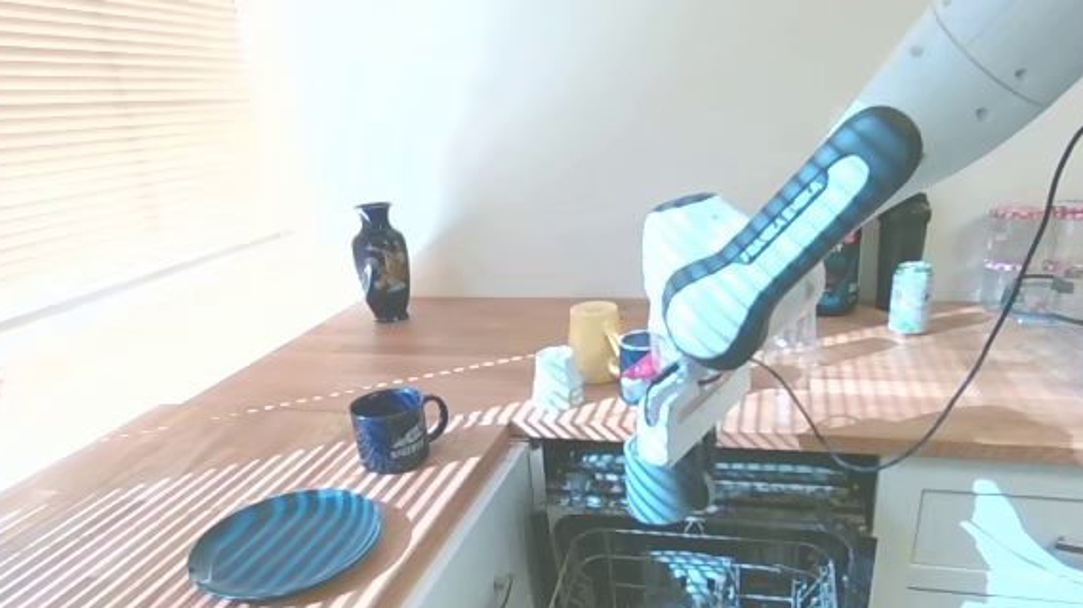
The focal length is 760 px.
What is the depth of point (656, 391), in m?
0.762
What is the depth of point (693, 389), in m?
0.793
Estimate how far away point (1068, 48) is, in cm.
47.9
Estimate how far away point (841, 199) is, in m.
0.552
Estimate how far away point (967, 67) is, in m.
0.506
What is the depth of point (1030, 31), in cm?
47.6
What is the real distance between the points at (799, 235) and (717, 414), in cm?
30.9
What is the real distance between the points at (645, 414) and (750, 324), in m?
0.168
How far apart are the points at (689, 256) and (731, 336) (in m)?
0.133
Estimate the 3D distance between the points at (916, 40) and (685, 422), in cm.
39.6
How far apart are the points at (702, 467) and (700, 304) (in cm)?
27.8
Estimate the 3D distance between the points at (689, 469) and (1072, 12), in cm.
53.1
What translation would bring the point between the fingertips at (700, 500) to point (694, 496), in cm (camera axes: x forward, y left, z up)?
-1.3, 0.9, 0.6
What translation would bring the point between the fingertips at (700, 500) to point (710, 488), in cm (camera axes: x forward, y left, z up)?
-0.8, -0.9, 1.4
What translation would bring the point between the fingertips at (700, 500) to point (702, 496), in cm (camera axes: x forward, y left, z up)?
-2.1, 0.2, 0.7
